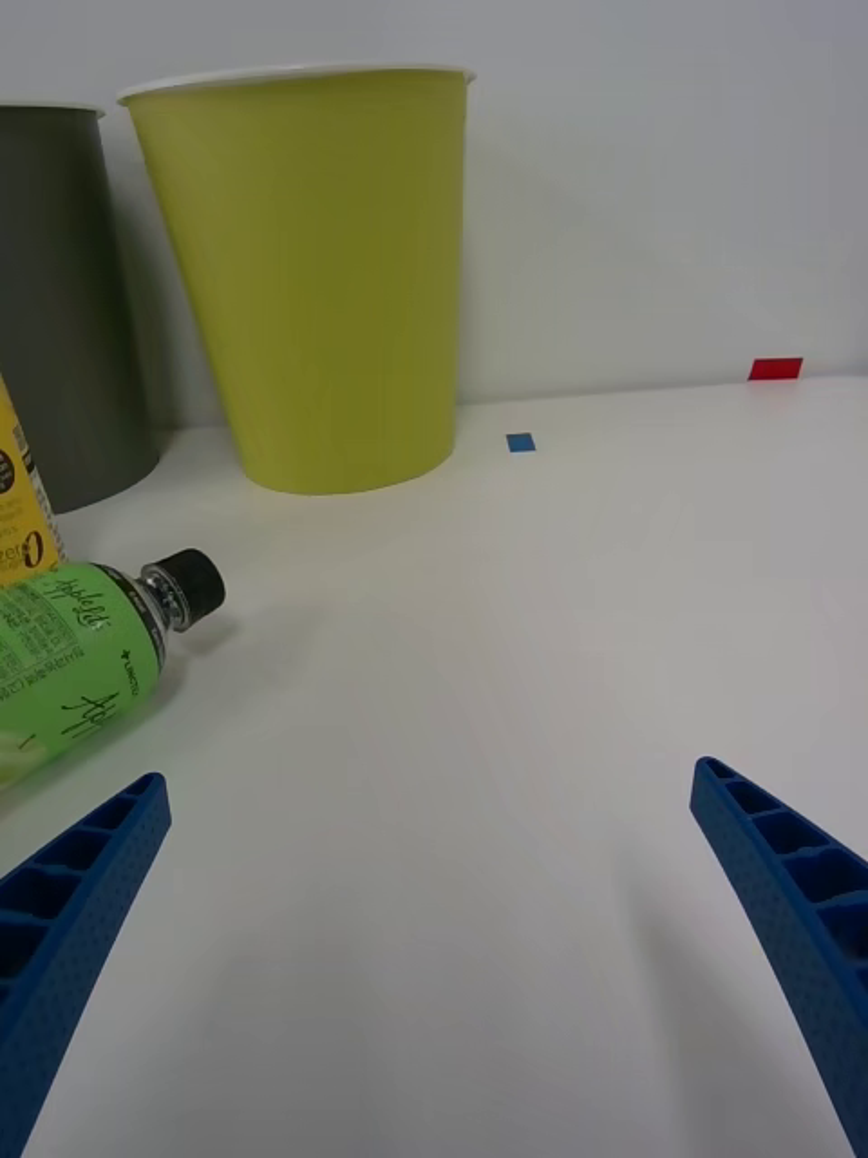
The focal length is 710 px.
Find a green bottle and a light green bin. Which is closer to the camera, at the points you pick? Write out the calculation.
Green bottle: pixel (80, 659), depth ≈ 24.6 cm
Light green bin: pixel (313, 272), depth ≈ 38.9 cm
Comparison: 24.6 < 38.9
Closer: green bottle
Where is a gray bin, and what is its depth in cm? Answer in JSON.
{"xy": [58, 299], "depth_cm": 41.9}
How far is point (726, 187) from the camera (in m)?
0.534
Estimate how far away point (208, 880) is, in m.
0.218
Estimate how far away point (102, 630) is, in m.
0.253
